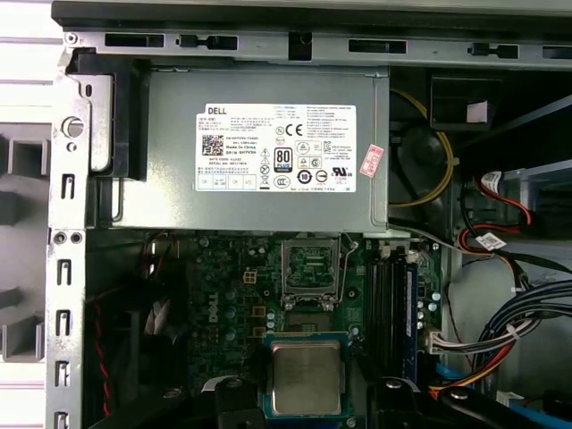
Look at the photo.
Question: What's the z-distance of the motherboard at (232, 304) from the camera (inches)?
Answer: 12.3

Question: The cpu at (305, 376) or pixel (565, 332): which one is nearer the camera?
Answer: cpu at (305, 376)

Question: Is it pixel (140, 155) or pixel (238, 394) that's closer to the camera?
Answer: pixel (238, 394)

Question: How far is pixel (419, 414) from where the picture was taken (inches)?
Answer: 3.9

Question: Do you think pixel (522, 269) or pixel (237, 153) is closer to the camera?
Answer: pixel (237, 153)

Question: How far is pixel (179, 374) from me, looking through this camera (inches)?
Answer: 10.0

Question: Estimate how far the motherboard at (232, 304) lies from the cpu at (305, 376) in the physical scene. Report lengths in inches.
Answer: 6.6

